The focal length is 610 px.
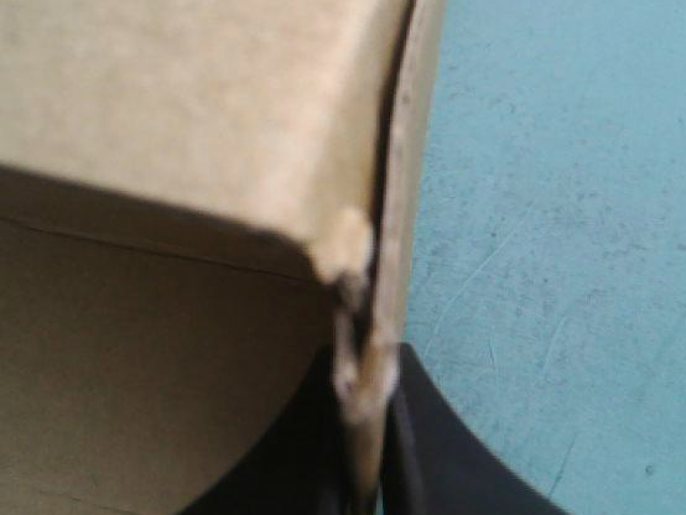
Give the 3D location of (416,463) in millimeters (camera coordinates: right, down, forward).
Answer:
(10, 27, 81)

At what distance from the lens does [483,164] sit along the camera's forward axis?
0.984 feet

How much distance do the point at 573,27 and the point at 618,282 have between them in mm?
145

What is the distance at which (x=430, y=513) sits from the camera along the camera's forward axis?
68mm

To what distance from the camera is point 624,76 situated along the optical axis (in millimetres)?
316

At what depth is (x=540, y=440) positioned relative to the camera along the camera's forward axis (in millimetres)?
257

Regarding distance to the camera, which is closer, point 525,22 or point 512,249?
point 512,249

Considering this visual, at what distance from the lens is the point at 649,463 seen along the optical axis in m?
0.254

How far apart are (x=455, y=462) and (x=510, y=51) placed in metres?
0.288

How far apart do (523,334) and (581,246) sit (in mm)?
52

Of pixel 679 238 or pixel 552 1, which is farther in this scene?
pixel 552 1

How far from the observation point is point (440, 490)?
0.239 feet

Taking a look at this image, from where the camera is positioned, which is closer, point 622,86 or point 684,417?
point 684,417

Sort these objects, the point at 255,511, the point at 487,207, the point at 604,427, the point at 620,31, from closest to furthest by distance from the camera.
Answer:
the point at 255,511 < the point at 604,427 < the point at 487,207 < the point at 620,31

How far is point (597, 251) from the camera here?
0.284 m

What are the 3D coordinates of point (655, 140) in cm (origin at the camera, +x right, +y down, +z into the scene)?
(15.7, -5.9, 30.4)

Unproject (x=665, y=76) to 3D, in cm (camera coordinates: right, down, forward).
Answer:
(16.9, -9.5, 31.6)

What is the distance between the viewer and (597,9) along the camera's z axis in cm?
33.1

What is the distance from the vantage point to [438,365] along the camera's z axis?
0.267 meters

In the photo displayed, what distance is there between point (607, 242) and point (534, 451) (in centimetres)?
10.2

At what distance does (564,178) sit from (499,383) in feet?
0.348

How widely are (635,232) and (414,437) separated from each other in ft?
0.792

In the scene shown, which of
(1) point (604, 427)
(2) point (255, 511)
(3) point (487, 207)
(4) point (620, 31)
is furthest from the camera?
(4) point (620, 31)
